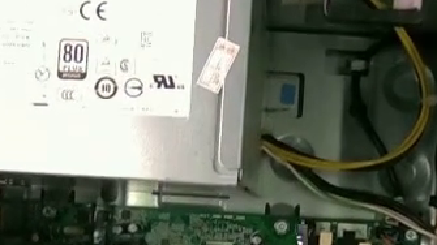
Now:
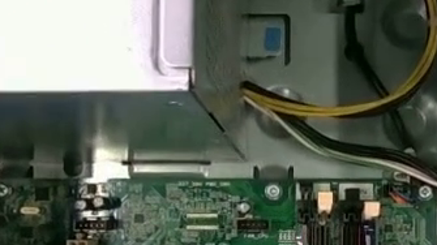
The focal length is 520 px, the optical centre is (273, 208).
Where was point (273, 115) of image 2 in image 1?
[286, 163]
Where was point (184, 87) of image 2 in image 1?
[234, 183]
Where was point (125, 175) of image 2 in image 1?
[155, 204]
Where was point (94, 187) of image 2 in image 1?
[128, 213]
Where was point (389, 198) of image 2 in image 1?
[380, 239]
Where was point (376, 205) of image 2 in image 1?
out of view
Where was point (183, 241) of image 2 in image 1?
out of view
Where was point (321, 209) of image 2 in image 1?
out of view
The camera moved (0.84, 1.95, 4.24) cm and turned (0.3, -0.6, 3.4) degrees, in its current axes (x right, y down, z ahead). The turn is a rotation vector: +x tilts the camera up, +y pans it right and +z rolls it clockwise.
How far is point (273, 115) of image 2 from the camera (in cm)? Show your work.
Match in image 1: (286, 163)
Lens distortion: small
Corrected for the turn = (286, 163) rotated by (-0.3, 0.6, -3.4) degrees = (289, 165)
Parallax in y = 165 - 115 = 50 px
Pixels from centre = 165 - 208 = -43 px
Depth = (focal length * move down - pixels from centre * move ahead) / parallax = (520 * 1.95 - (-43) * 4.24) / 50 = (1014 - (-182.32)) / 50 = 1196.32 / 50 = 23.9 cm
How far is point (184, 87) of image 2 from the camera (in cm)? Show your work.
Match in image 1: (234, 183)
Lens distortion: small
Corrected for the turn = (234, 183) rotated by (-0.3, 0.6, -3.4) degrees = (238, 188)
Parallax in y = 188 - 87 = 101 px
Pixels from centre = 188 - 208 = -20 px
Depth = (focal length * move down - pixels from centre * move ahead) / parallax = (520 * 1.95 - (-20) * 4.24) / 101 = (1014 - (-84.8)) / 101 = 1098.8 / 101 = 10.9 cm
